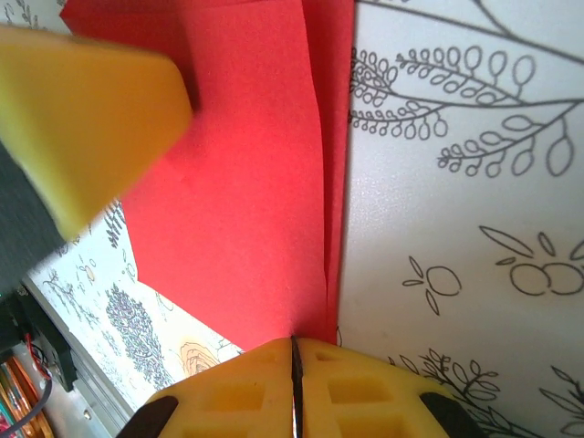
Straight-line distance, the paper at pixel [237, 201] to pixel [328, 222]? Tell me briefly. About 2.6 centimetres, straight-line.
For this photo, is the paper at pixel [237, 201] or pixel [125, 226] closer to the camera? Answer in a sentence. Pretty sure it's the paper at pixel [237, 201].
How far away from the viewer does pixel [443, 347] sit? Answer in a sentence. The camera is 6.5 centimetres from pixel [443, 347].
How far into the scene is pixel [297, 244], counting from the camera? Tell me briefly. Approximately 7.8 centimetres.
